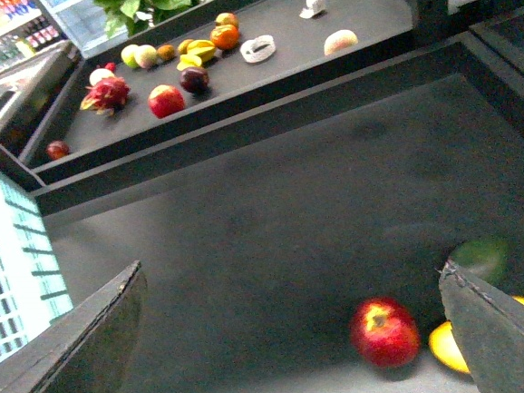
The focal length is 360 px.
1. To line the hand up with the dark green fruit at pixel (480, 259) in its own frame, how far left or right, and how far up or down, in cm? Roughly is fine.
right by 26 cm, down by 21 cm
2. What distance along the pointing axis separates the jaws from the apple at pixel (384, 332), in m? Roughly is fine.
0.19 m
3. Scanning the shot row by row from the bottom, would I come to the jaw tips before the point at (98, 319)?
no
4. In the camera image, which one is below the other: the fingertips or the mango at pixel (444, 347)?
the mango at pixel (444, 347)
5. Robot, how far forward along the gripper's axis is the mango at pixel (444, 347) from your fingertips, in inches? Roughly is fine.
7 in
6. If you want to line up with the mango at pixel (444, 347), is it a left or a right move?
right
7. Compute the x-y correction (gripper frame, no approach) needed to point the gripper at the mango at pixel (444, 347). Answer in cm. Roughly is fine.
right by 20 cm, down by 28 cm
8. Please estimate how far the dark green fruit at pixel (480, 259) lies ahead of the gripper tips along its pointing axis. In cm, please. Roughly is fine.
25 cm
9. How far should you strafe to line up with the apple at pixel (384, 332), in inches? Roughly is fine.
right by 5 in
